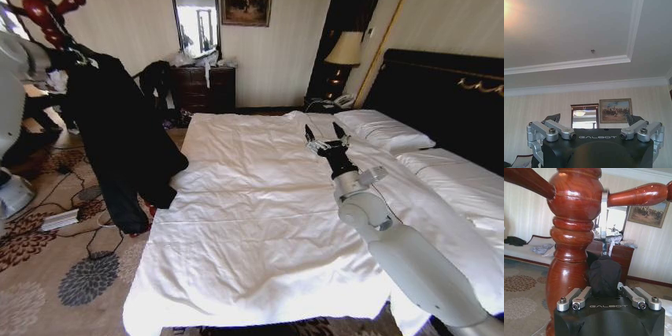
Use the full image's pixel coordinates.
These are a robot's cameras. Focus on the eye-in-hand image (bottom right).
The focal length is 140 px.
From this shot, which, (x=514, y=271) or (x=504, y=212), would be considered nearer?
(x=514, y=271)

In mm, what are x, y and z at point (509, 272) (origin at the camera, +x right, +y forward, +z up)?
(-1527, 2786, -396)

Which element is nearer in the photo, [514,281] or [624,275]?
[514,281]

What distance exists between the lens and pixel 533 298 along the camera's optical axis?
2.13 meters

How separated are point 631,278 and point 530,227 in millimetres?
2834

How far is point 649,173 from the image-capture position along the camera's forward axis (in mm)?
2916

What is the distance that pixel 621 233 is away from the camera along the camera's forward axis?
10.532 ft

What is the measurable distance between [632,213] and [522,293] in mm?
2721

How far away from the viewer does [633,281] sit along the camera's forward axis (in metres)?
3.37

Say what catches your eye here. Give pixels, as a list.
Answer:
- turned pole (575, 238)
- knobbed peg (652, 192)
- black coat (605, 271)

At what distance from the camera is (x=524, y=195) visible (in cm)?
333.7

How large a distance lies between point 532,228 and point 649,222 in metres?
2.82

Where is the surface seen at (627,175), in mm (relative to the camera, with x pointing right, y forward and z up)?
(865, 2979, 1678)

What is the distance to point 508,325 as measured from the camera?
158.7 cm

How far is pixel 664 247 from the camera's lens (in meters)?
3.22

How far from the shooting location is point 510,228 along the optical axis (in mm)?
3538

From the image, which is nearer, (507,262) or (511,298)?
(511,298)

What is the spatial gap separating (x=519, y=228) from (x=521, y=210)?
0.44 meters
